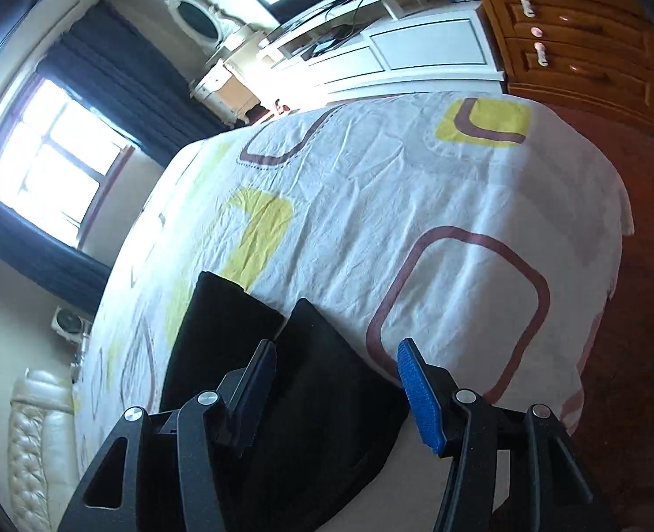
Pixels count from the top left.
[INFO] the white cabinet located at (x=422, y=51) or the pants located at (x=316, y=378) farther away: The white cabinet
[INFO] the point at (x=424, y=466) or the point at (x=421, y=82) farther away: The point at (x=421, y=82)
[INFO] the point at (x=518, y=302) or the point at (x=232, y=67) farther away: The point at (x=232, y=67)
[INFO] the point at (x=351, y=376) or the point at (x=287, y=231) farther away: The point at (x=287, y=231)
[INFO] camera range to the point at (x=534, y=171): 15 cm
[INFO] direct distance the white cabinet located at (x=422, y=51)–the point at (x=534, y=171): 115 cm
